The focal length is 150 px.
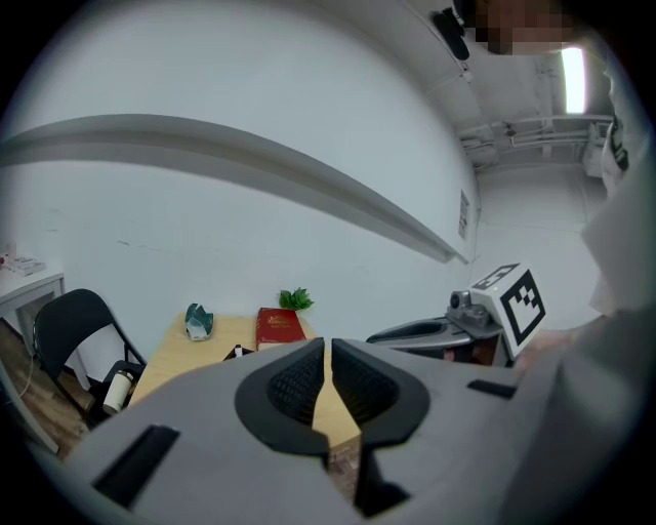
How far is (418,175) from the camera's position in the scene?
0.936 meters

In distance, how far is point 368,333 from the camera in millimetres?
1142

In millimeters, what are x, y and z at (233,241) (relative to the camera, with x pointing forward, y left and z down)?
(612, 415, -91)

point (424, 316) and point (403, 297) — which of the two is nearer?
point (403, 297)

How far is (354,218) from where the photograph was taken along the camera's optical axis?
90.1cm

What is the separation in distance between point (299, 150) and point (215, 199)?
1.332 ft

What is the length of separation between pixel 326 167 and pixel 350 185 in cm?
17.3

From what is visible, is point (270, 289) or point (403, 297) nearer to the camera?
point (270, 289)

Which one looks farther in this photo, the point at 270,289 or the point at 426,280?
the point at 426,280

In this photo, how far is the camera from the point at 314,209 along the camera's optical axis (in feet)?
2.535

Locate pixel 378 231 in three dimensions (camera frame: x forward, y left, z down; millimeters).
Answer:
(1019, -347, -213)

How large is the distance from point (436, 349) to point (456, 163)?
2.280m

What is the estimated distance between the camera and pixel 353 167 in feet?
2.168

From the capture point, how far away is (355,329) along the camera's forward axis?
41.58 inches

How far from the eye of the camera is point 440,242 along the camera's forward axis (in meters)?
1.345

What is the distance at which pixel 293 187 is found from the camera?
70.0cm

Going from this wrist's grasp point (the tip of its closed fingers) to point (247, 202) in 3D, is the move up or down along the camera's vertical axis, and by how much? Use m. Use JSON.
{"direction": "up", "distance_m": 0.318}

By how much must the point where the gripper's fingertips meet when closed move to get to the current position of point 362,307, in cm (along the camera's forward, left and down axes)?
(94.4, -23.4, 26.4)

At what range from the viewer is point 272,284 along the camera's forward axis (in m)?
0.727

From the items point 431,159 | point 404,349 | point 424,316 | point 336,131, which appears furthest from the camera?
point 424,316

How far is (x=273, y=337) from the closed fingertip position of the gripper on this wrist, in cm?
49.4

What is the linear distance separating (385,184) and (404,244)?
23.02 inches

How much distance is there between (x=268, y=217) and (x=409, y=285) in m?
1.285

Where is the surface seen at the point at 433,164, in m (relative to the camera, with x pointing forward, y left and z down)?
(1.041, -0.897, -0.837)

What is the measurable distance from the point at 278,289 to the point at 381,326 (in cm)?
93.7

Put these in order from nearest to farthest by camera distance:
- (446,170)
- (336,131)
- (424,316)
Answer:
1. (336,131)
2. (446,170)
3. (424,316)

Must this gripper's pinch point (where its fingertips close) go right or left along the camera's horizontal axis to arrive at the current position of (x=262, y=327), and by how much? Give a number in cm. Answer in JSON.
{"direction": "left", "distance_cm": 26.4}
